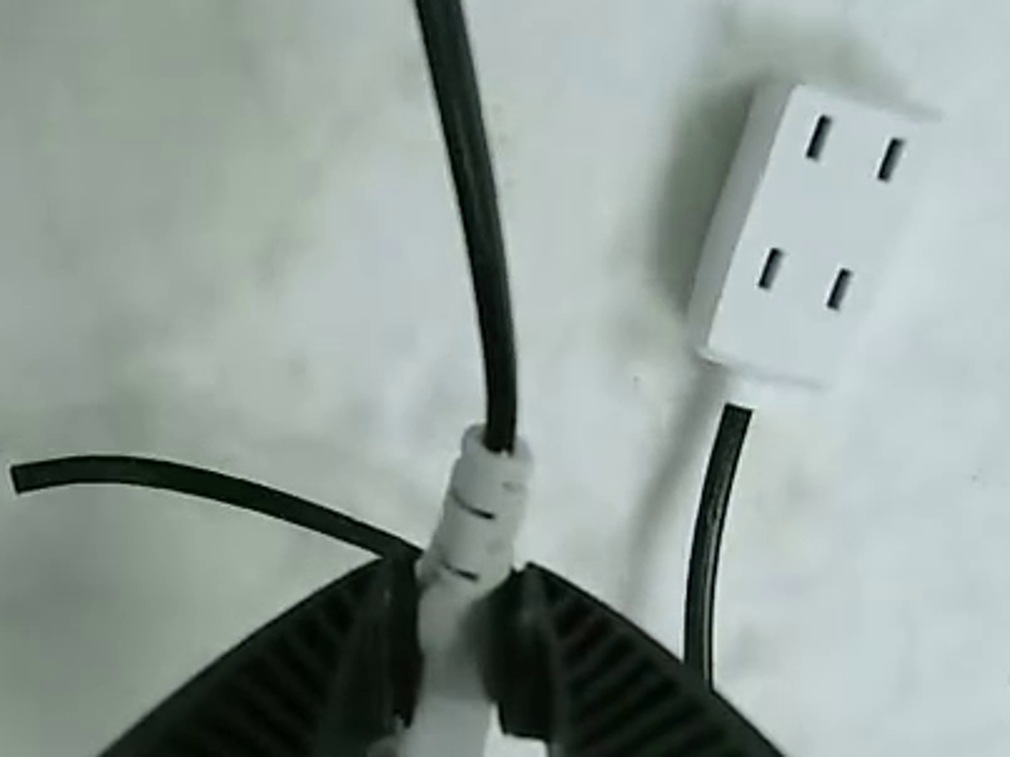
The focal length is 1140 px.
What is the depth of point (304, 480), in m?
0.227
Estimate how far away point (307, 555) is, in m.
0.231
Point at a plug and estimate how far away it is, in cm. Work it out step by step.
Pixel: (828, 169)
Edges: (757, 380), (852, 100)
Size in the image = sqrt((852 - 757)^2 + (380 - 100)^2) = 296 px
True size: about 4.7 cm
Depth = focal length * true size / size in the image = 1140 * 4.7 / 296 = 18.1 cm
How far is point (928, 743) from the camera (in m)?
0.235
